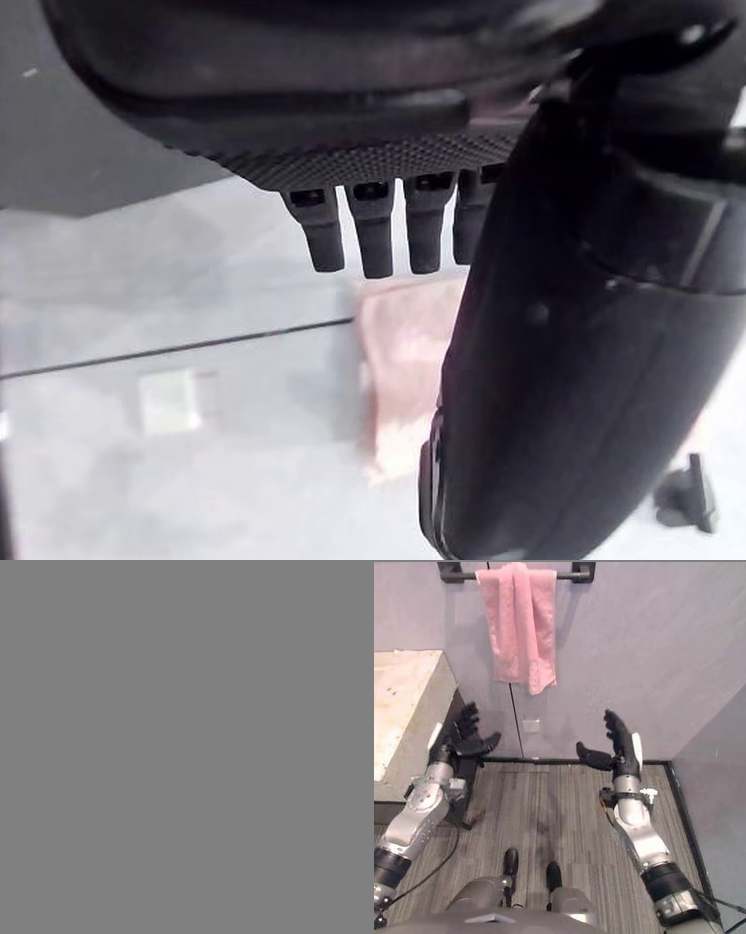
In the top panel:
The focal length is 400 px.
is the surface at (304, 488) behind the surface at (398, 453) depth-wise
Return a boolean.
true
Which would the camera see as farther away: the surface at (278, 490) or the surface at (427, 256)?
surface at (278, 490)
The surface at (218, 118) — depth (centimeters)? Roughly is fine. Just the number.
6
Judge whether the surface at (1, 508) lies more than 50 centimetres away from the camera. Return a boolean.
true
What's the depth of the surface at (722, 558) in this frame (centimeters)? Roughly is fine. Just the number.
42
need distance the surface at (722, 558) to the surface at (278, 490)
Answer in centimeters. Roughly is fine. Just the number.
54
